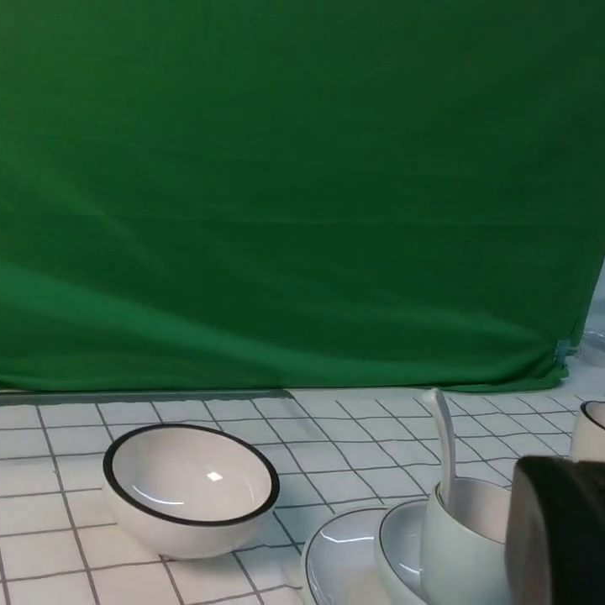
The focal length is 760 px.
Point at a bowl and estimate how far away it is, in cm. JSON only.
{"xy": [192, 484], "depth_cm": 51.4}
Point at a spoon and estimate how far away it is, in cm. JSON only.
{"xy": [449, 452], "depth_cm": 46.0}
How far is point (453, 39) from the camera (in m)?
0.703
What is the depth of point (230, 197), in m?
0.665
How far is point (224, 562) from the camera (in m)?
0.483
